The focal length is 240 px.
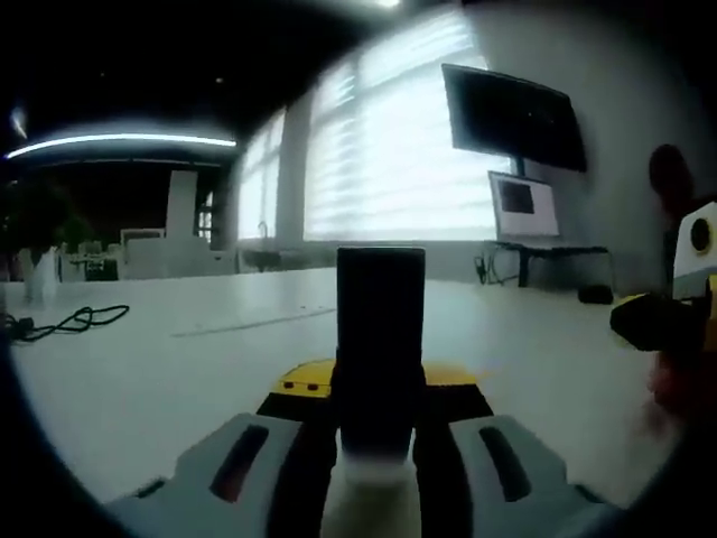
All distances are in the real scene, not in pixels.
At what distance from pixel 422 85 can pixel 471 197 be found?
87.9cm

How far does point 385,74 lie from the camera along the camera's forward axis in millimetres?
1467

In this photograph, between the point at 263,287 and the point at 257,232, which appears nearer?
the point at 263,287

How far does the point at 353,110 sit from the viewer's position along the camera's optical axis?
1709 millimetres

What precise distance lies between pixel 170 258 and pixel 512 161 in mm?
1766

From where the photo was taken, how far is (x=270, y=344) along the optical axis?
10.50 inches

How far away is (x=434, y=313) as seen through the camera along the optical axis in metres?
0.415

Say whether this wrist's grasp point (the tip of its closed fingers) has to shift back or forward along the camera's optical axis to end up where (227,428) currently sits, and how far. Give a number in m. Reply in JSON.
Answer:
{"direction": "back", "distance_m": 0.078}

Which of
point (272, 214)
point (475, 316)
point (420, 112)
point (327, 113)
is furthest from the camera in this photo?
point (272, 214)

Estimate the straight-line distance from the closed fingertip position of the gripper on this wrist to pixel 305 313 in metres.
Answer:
0.305

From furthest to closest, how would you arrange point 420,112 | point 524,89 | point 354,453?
point 420,112 → point 524,89 → point 354,453

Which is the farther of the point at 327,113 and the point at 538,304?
the point at 327,113

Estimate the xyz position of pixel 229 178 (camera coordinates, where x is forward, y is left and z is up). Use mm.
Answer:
(4135, 2862, 1704)

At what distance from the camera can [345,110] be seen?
5.823 ft

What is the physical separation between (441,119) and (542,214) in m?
0.845

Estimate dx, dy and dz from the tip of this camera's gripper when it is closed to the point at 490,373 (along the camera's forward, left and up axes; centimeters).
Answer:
(6.9, -12.4, -6.0)

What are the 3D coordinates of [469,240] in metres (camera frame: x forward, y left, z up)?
(1.129, -0.522, 0.105)

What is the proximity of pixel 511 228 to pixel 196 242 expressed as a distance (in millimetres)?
1378

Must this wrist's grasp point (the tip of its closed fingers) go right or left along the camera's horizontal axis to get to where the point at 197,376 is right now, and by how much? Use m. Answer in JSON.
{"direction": "left", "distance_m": 0.162}

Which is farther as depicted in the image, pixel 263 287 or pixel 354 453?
pixel 263 287

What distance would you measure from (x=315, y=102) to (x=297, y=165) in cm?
73.7

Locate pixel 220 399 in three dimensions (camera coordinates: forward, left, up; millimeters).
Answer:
(143, 121, -114)

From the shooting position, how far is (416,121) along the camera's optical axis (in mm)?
1318

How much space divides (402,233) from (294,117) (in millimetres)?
2141

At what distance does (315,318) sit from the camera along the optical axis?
37.8 cm

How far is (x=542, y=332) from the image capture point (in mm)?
275

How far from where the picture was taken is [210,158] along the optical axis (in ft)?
11.800
